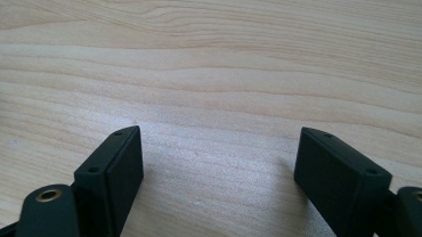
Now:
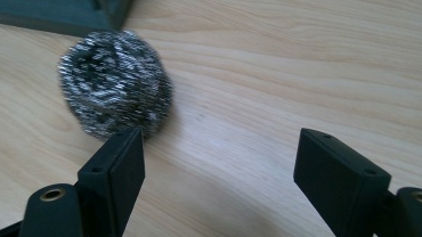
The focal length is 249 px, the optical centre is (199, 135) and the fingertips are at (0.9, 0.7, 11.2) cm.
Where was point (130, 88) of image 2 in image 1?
out of view
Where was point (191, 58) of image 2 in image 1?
[12, 63]
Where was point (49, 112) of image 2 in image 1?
out of view
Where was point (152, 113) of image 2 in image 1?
out of view
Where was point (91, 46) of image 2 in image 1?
out of view
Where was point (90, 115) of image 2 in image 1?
out of view
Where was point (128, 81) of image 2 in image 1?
out of view
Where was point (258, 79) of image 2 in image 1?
[98, 80]
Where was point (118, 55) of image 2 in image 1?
out of view
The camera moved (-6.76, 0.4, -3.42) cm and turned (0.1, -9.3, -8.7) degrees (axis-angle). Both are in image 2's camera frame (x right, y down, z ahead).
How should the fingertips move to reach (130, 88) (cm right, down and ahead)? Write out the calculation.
Match in image 1: out of view, so can't triangulate
Depth by eye ≈ 11.9 cm
Right of the camera = (x − centre x) × depth ÷ focal length = (130 − 199) × 11.9 ÷ 249 = -3.3 cm
Down from the camera = (y − centre y) × depth ÷ focal length = (88 − 135) × 11.9 ÷ 249 = -2.2 cm
Offset = (right, down, depth) − fingertips = (-3.3, -2.2, 11.9) − (0.9, 0.7, 11.2) = (-4.2, -2.9, 0.7) cm
Between the fingers? no
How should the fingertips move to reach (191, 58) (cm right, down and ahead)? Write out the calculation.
Match in image 1: (12, 63)
Lens distortion: small
Without the rotation = (12, 63) rotated by (-0.1, 9.3, 8.7) degrees = (80, 48)
Parallax in x = 80 − 191 = -111 px
Pixels from centre = 80 − 199 = -119 px
Depth = (focal length × move right − pixels from centre × move ahead) ÷ parallax = (249 × (-6.76) − (-119) × (-3.42)) ÷ (-111) = (-1683.24 − 406.98) ÷ (-111) = -2090.22 ÷ (-111) = 18.8 cm
Right of the camera = (x − centre x) × depth ÷ focal length = (191 − 199) × 18.8 ÷ 249 = -0.6 cm
Down from the camera = (y − centre y) × depth ÷ focal length = (58 − 135) × 18.8 ÷ 249 = -5.8 cm
Offset = (right, down, depth) − fingertips = (-0.6, -5.8, 18.8) − (0.9, 0.7, 11.2) = (-1.5, -6.5, 7.6) cm
Between the fingers? no
